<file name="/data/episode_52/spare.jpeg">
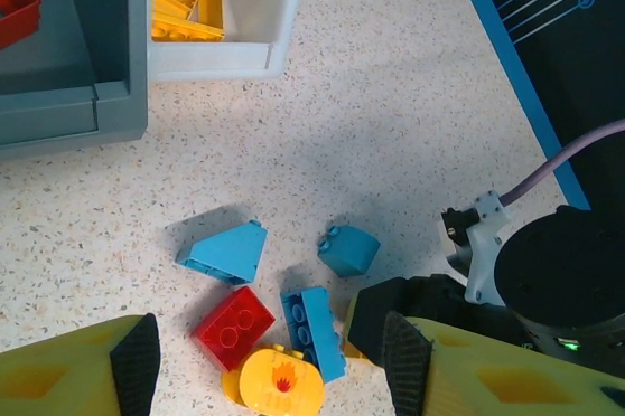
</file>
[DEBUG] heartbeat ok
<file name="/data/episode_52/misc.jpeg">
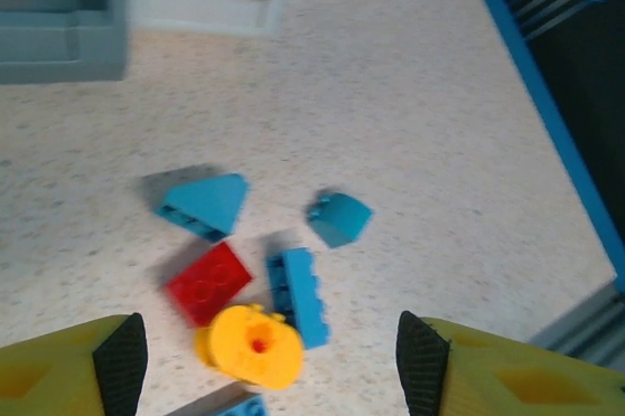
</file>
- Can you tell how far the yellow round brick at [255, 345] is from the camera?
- 0.257 meters
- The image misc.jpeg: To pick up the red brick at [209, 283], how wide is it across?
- 0.033 meters
